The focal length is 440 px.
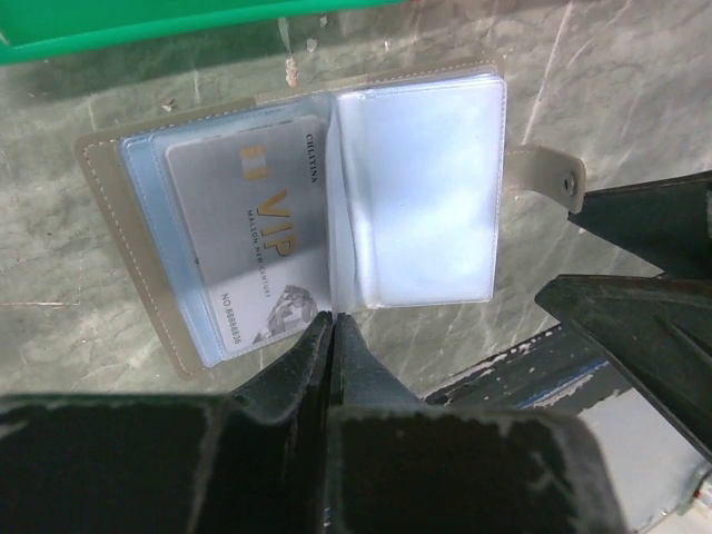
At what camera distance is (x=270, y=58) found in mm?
149

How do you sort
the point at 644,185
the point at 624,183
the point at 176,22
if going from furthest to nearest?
the point at 624,183
the point at 644,185
the point at 176,22

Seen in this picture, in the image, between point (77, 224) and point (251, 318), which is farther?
point (251, 318)

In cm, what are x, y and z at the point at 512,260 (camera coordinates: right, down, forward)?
(9.1, -0.5, 25.2)

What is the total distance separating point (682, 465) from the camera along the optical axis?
0.613m

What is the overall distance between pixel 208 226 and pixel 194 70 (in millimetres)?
51

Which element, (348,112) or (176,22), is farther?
(348,112)

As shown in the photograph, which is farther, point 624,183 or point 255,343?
point 624,183

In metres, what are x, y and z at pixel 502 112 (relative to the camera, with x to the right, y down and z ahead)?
(0.053, -0.057, 0.157)

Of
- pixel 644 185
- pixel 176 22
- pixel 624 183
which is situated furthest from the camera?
pixel 624 183

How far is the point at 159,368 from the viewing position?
0.592 feet

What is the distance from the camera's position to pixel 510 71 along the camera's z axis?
0.196 meters

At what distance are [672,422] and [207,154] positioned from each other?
0.563ft

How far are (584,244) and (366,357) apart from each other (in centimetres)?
22.7

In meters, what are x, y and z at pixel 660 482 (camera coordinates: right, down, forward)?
(0.425, 0.296, 0.600)

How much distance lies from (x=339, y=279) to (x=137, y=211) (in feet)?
0.251

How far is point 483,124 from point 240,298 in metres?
0.114

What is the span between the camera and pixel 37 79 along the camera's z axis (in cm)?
12.4

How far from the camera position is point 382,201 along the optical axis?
0.565 ft

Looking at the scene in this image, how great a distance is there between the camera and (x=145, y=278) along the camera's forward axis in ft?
0.530

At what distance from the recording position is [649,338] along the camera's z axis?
5.30 inches

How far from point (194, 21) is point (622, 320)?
5.89 inches

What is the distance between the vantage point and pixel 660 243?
0.185 meters
